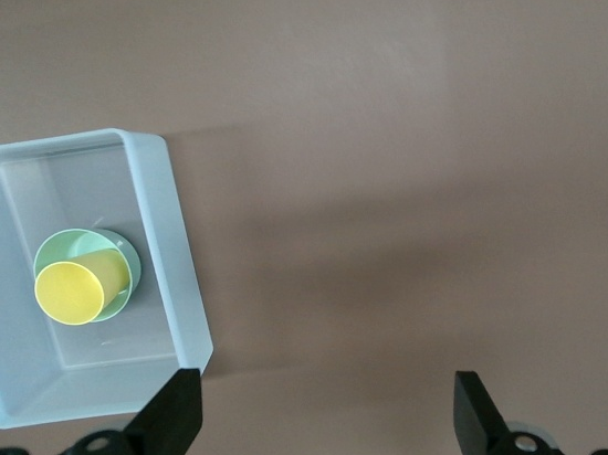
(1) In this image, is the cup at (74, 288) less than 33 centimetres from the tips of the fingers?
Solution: Nope
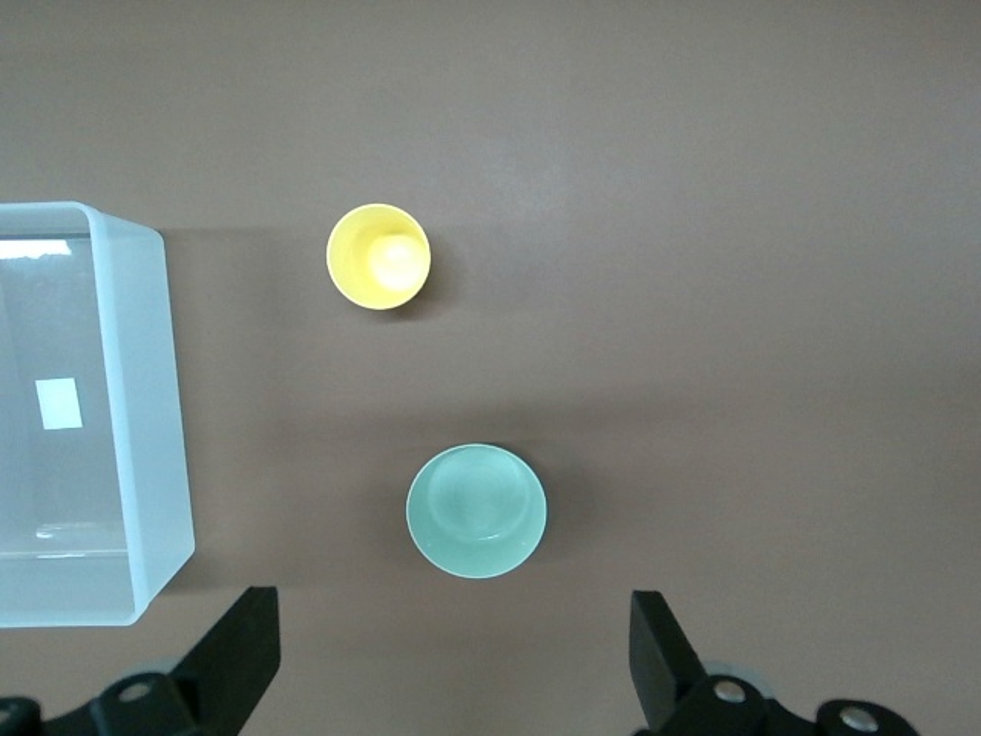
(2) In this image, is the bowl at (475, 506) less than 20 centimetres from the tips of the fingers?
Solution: Nope
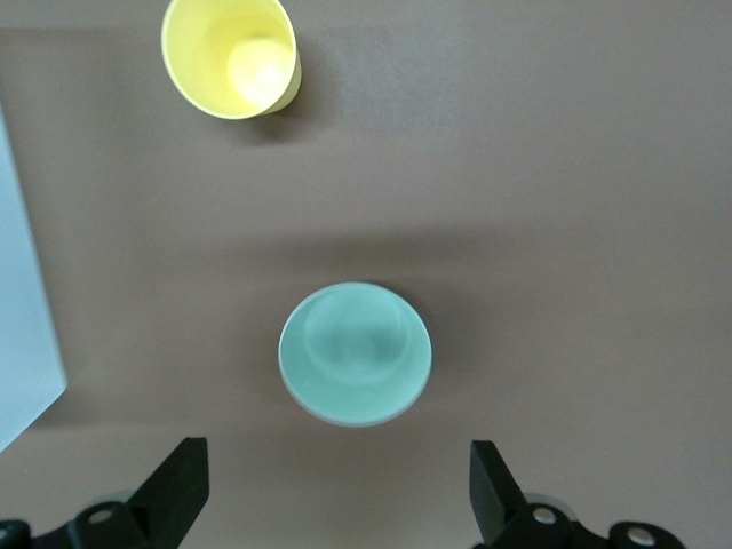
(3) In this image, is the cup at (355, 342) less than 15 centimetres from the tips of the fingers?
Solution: Nope
